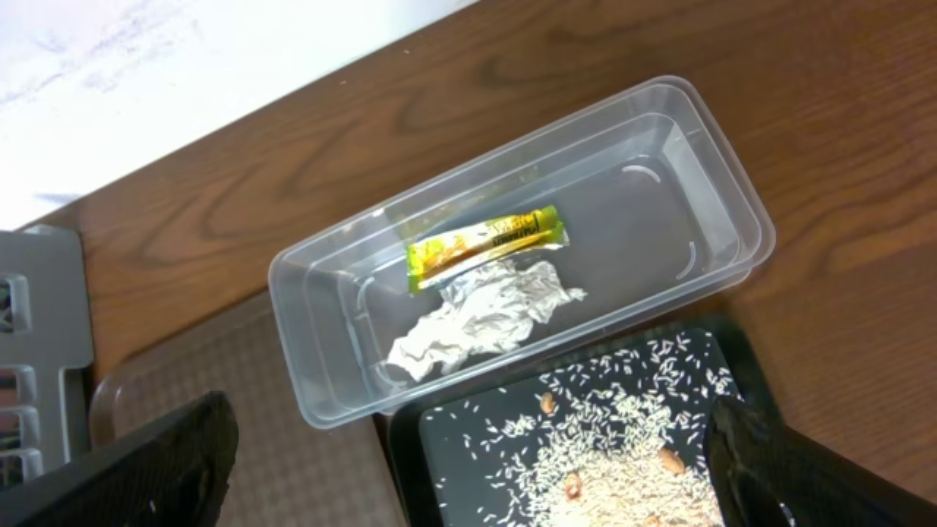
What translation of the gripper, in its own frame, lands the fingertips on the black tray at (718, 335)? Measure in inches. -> right by 7.4 inches, then down by 5.0 inches, then forward by 9.0 inches
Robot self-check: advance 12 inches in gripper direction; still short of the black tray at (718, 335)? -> no
